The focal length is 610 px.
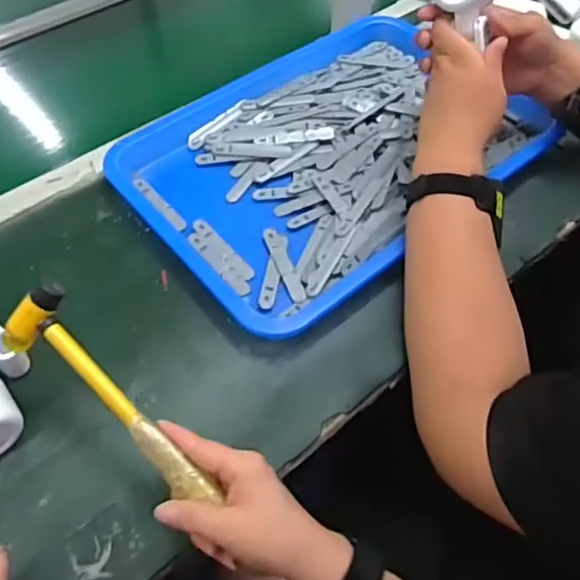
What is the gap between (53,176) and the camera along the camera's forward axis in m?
0.706

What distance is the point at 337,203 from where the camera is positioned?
666 millimetres

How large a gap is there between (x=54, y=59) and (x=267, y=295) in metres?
1.307

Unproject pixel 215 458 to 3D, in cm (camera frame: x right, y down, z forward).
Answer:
(-5.4, 12.0, 45.4)

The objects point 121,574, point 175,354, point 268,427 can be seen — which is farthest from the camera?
point 175,354

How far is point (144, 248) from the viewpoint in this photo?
2.156 ft

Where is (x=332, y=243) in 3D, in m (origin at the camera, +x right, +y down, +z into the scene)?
(0.044, -0.049, 0.640)

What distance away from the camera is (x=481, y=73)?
0.582 meters

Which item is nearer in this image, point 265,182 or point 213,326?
point 213,326

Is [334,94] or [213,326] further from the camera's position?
[334,94]

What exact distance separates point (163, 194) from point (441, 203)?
31.5 cm

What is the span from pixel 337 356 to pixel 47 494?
0.886 feet

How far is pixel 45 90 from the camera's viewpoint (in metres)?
1.706

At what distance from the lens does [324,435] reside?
0.542m

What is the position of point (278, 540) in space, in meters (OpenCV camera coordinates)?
(-0.009, 0.169, 0.436)

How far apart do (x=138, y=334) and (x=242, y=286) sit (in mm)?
113

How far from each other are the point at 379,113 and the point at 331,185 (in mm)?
134

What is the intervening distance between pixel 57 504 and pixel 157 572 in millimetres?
98

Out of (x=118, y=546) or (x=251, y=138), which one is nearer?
(x=118, y=546)

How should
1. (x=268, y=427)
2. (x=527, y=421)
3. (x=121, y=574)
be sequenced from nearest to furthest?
(x=121, y=574) → (x=268, y=427) → (x=527, y=421)

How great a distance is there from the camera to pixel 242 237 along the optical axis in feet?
2.158

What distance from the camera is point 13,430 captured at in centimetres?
51.6

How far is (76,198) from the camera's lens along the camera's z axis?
0.696 meters
